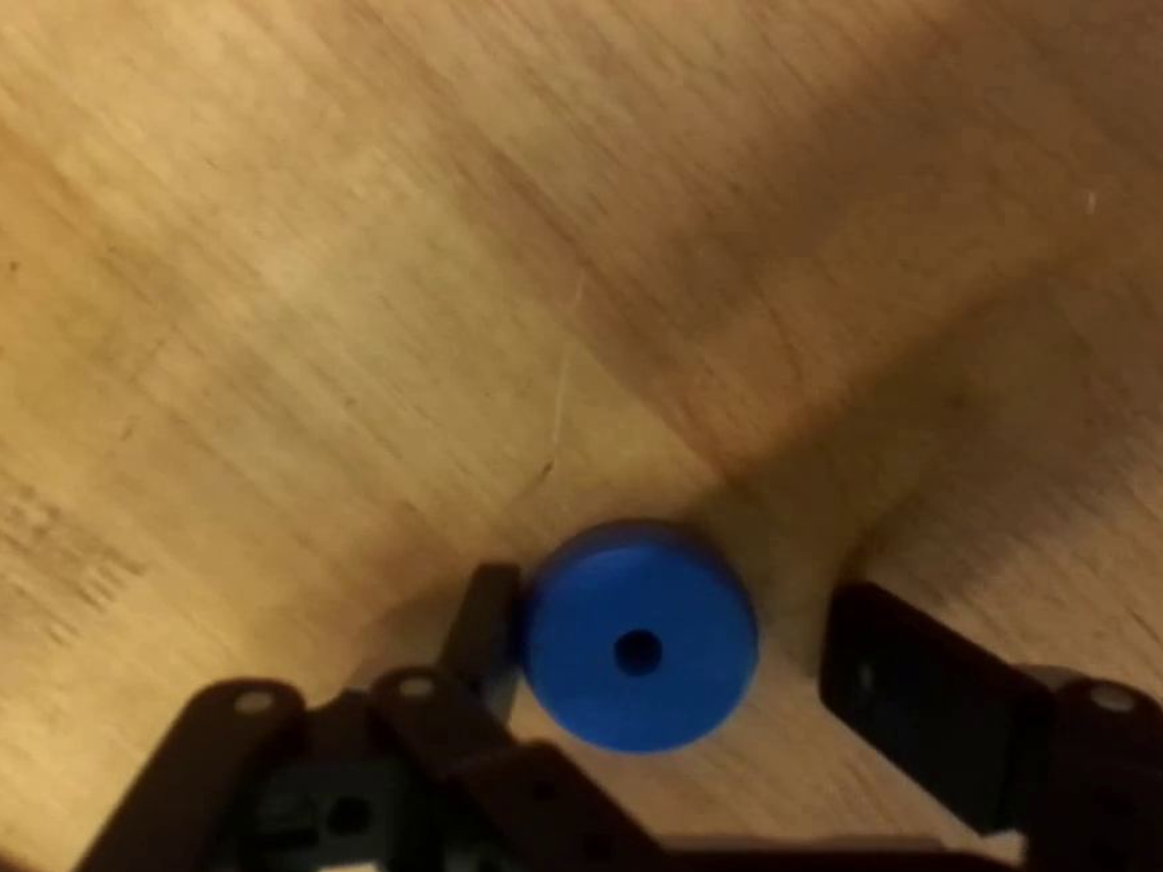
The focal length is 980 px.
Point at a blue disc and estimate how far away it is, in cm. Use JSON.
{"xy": [642, 624], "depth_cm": 15.0}
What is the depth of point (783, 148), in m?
0.140
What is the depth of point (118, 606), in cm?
16.8
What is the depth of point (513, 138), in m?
0.142
